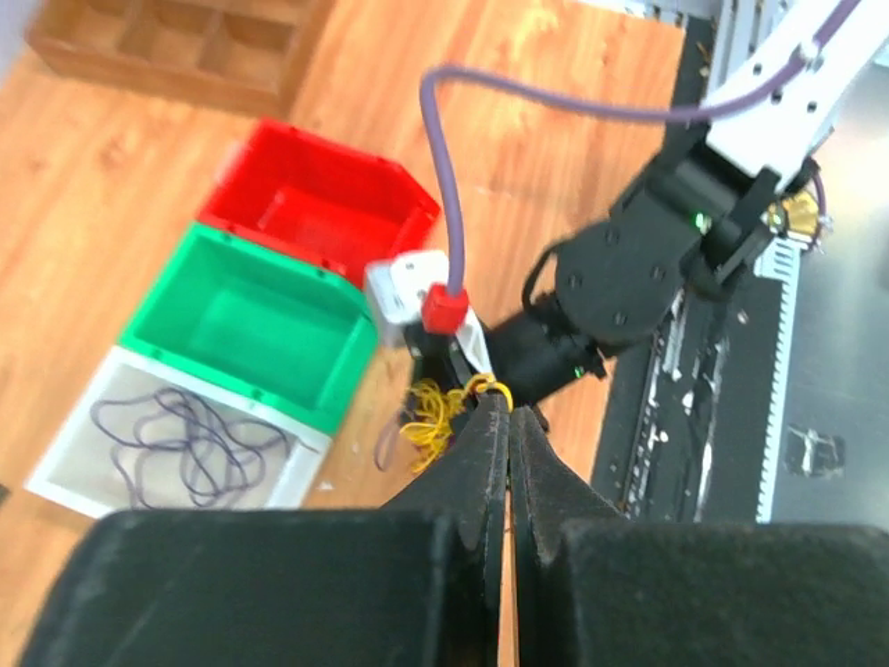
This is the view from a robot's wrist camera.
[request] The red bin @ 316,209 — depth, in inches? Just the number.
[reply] 24.0
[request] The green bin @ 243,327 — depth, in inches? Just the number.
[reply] 22.2
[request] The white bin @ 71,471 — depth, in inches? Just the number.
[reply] 18.1
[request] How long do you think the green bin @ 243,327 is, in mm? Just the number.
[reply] 183
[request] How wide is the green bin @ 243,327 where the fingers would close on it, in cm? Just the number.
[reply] 11.8
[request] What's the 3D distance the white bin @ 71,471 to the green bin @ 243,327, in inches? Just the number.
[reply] 7.0
